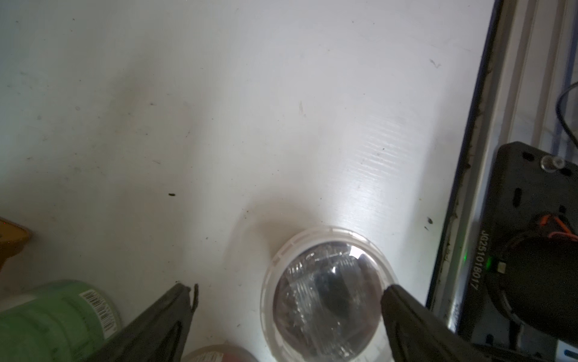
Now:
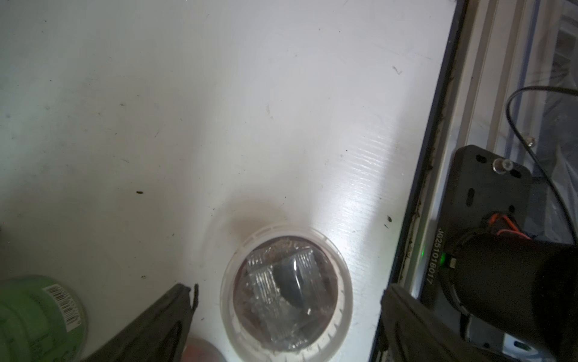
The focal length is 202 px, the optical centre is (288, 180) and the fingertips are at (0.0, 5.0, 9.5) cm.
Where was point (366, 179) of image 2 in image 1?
[404, 178]
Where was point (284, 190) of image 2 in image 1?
[319, 191]
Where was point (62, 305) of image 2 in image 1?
[99, 311]
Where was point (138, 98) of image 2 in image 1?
[167, 97]
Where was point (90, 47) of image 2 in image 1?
[118, 45]
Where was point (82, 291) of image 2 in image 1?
[117, 296]
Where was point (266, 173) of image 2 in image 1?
[300, 174]
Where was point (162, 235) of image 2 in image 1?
[195, 239]
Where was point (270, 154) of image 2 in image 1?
[303, 154]
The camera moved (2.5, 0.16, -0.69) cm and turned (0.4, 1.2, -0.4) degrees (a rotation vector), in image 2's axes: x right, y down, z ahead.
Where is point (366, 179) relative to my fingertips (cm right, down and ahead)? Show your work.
Same point in image 1: (404, 178)
Lens distortion: small
With the camera's turn undone = (404, 178) rotated by (-0.4, -1.2, 0.4) degrees = (398, 180)
Parallax in x = 398 - 366 = 32 px
Pixels from centre = 398 - 288 = 110 px
Depth = (focal length · move right - pixels from centre · move ahead) / parallax = (202 · 2.5 - 110 · (-0.69)) / 32 = (505 - (-75.9)) / 32 = 580.9 / 32 = 18.2 cm
Right of the camera = (x - centre x) · depth / focal length = (366 - 288) · 18.2 / 202 = 7.0 cm
Down from the camera = (y - centre y) · depth / focal length = (179 - 180) · 18.2 / 202 = -0.1 cm
Offset = (right, down, depth) - fingertips = (7.0, -0.1, 18.2) - (0.0, 5.0, 9.5) = (7.0, -5.1, 8.7) cm
Between the fingers? no
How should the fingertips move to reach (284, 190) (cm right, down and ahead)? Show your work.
Same point in image 1: (319, 191)
Lens distortion: small
With the camera's turn undone = (319, 191) rotated by (-0.4, -1.2, 0.4) degrees = (315, 193)
Parallax in x = 315 - 284 = 31 px
Pixels from centre = 315 - 288 = 27 px
Depth = (focal length · move right - pixels from centre · move ahead) / parallax = (202 · 2.5 - 27 · (-0.69)) / 31 = (505 - (-18.63)) / 31 = 523.63 / 31 = 16.9 cm
Right of the camera = (x - centre x) · depth / focal length = (284 - 288) · 16.9 / 202 = -0.3 cm
Down from the camera = (y - centre y) · depth / focal length = (190 - 180) · 16.9 / 202 = 0.8 cm
Offset = (right, down, depth) - fingertips = (-0.3, 0.8, 16.9) - (0.0, 5.0, 9.5) = (-0.3, -4.2, 7.4) cm
Between the fingers? no
